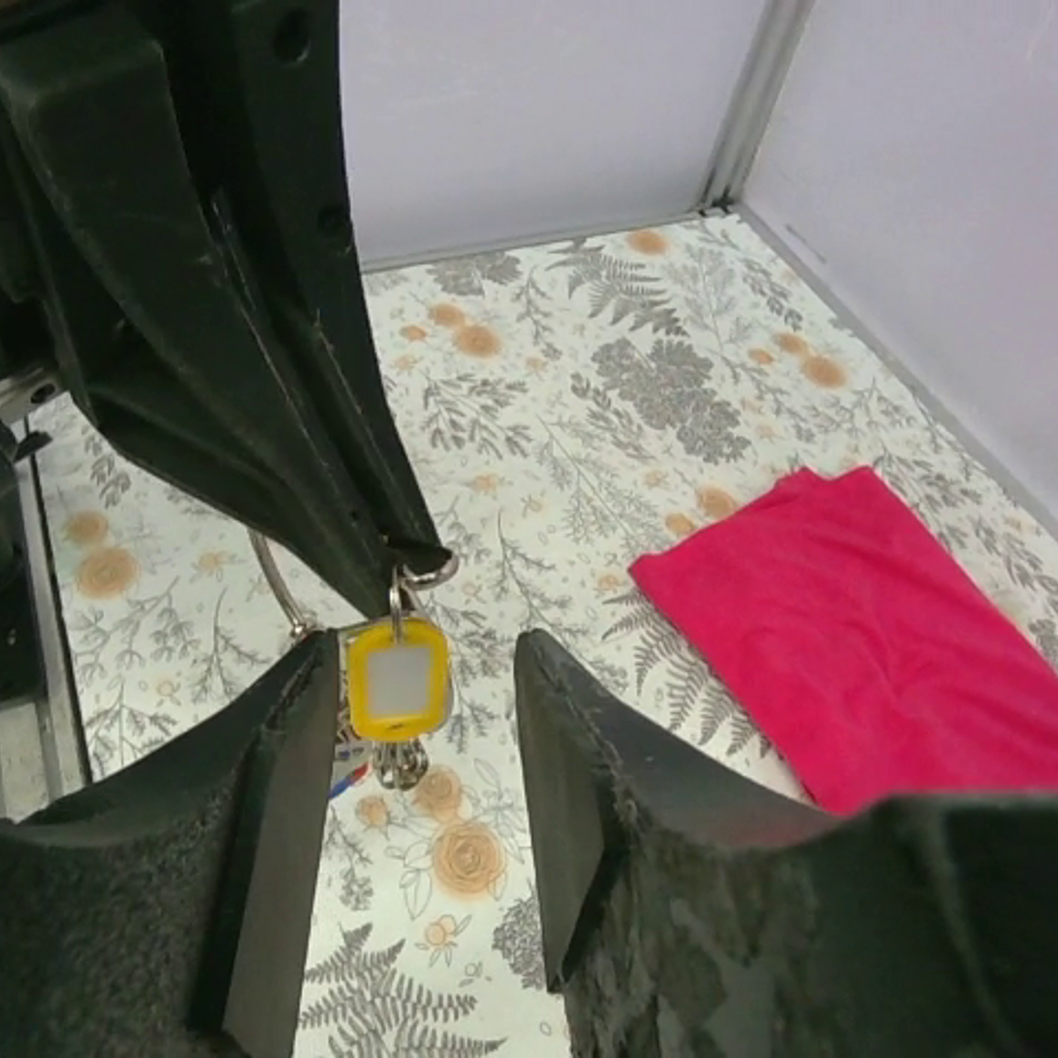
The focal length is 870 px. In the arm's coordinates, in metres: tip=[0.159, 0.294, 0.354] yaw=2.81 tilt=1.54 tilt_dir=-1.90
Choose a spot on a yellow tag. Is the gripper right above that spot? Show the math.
Yellow tag: at (397, 677)
Spot straight below the gripper: (380, 1008)
Error right in the image ≈ -0.004 m
Error up in the image ≈ 0.015 m
Image right, in the arm's axes = (cos(yaw), sin(yaw)) = (cos(2.81), sin(2.81)) = (-0.946, 0.326)
Image up, in the arm's axes = (-sin(yaw), cos(yaw)) = (-0.326, -0.946)
Move = error right · image right + error up · image up = -0.004 · (-0.946, 0.326) + 0.015 · (-0.326, -0.946) = (-0.001, -0.015) m
New position = tip + move = (0.159, 0.294) + (-0.001, -0.015) = (0.158, 0.279) m
Length of the move = √((-0.001)² + (-0.015)²) = 0.015 m
Lined up (within 0.02 m)? 0.015 < 0.02, so yes
